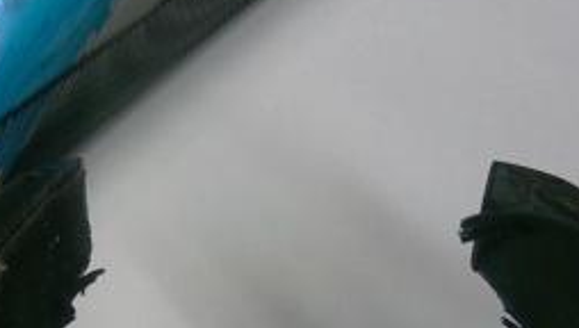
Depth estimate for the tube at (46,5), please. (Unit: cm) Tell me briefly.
About 23.0cm from the camera.

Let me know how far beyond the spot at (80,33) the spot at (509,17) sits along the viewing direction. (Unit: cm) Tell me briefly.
By about 7.9cm.

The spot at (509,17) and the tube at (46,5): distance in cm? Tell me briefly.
Around 27.2cm, point to point.

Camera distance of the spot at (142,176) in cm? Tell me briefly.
Somewhere near 27.2cm.

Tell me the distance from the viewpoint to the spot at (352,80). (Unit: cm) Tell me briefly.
Looks like 30.2cm.

